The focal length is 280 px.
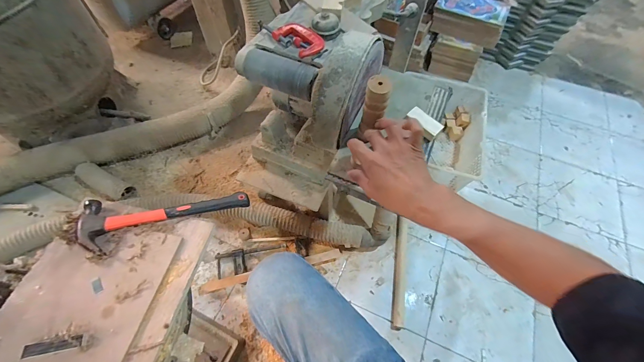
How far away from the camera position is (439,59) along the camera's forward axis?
1.398 meters

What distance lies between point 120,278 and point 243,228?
1.795 ft

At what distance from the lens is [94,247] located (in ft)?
1.441

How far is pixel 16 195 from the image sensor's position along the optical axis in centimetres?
98.7

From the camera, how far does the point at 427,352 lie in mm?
792

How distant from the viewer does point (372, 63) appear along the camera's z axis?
511 mm

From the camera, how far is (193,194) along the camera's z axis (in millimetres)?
998

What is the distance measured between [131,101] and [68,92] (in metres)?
0.333

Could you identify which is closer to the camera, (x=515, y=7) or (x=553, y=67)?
(x=515, y=7)

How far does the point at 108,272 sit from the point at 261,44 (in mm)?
522

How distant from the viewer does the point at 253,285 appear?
1.412 ft

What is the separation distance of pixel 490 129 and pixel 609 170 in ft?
1.550

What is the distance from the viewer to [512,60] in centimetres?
144.3

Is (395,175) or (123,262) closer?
(395,175)

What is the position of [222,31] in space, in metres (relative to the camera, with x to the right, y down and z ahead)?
(-0.461, -0.695, 1.277)

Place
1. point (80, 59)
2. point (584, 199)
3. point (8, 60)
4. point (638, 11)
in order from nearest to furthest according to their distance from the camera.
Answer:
point (8, 60), point (80, 59), point (584, 199), point (638, 11)

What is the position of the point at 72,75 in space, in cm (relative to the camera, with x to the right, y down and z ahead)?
(-83.6, -35.5, 92.4)

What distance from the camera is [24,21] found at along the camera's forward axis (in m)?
0.758

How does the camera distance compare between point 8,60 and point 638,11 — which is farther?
point 638,11

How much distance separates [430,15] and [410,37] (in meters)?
0.485

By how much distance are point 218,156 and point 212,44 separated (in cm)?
63.7

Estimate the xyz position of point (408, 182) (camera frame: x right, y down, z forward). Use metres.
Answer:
(0.107, 0.002, 0.342)

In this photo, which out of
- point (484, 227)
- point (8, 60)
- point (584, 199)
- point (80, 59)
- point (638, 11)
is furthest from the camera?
point (638, 11)
